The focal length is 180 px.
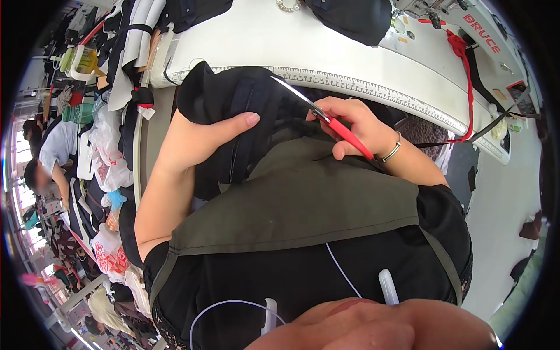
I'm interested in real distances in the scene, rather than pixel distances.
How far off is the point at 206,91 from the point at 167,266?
20.0cm

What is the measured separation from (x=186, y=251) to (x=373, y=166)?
1.127 ft

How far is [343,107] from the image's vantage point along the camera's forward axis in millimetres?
200

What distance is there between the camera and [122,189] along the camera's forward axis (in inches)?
17.48

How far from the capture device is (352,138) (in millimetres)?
205

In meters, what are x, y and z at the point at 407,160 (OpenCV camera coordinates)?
(0.212, -0.032, 0.241)

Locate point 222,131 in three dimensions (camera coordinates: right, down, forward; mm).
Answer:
(-55, -47, 166)

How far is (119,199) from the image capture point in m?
0.443

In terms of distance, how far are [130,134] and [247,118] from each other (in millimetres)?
405

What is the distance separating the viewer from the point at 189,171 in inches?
8.15

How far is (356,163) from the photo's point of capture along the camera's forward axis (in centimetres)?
31.9

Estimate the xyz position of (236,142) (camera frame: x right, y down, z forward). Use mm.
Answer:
(-48, -42, 197)

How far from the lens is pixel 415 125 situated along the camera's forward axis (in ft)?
2.405

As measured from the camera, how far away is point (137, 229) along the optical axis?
23.1 cm

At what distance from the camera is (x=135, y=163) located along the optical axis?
1.186 ft
